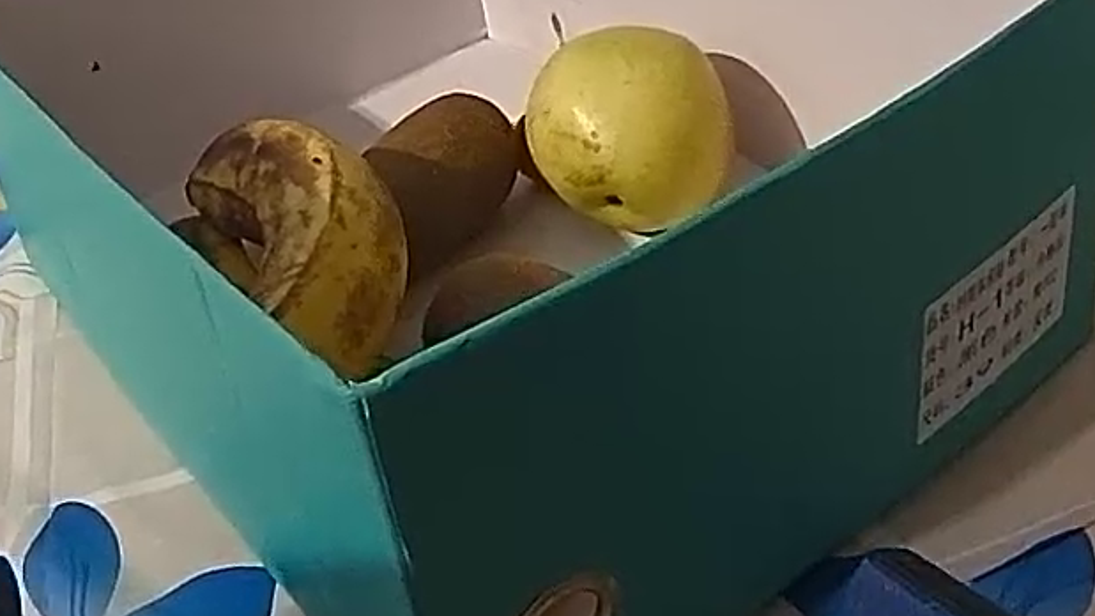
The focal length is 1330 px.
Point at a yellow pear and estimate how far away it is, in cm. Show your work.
Pixel: (634, 135)
Edges: (535, 164), (723, 94)
Apparent size = √((723 − 535)² + (164 − 94)²) = 201 px
Actual size ≈ 5.8 cm
Depth = focal length × actual size / apparent size = 1330 × 5.8 / 201 = 38.4 cm
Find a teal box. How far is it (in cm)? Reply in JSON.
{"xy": [554, 503], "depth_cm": 21.8}
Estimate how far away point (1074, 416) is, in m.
0.297
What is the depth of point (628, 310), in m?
0.207
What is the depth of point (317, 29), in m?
0.493
